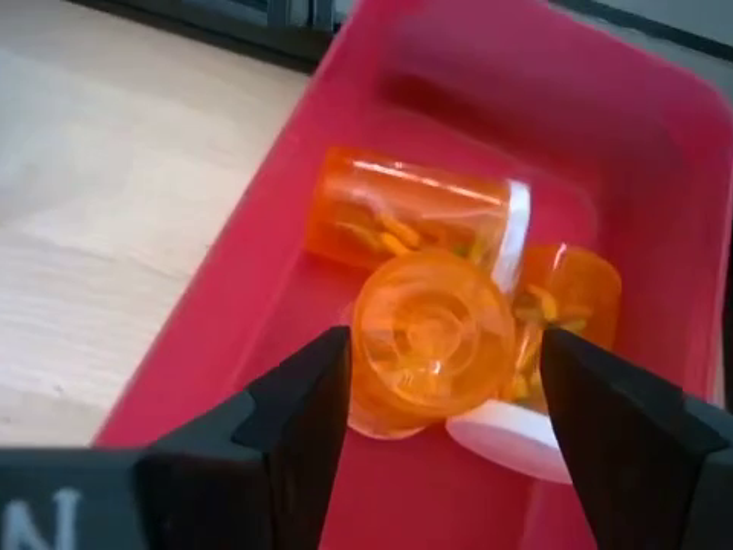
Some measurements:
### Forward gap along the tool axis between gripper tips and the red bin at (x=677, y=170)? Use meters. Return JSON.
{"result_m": 0.084}

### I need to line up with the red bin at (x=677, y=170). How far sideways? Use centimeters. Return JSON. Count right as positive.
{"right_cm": 8.9}

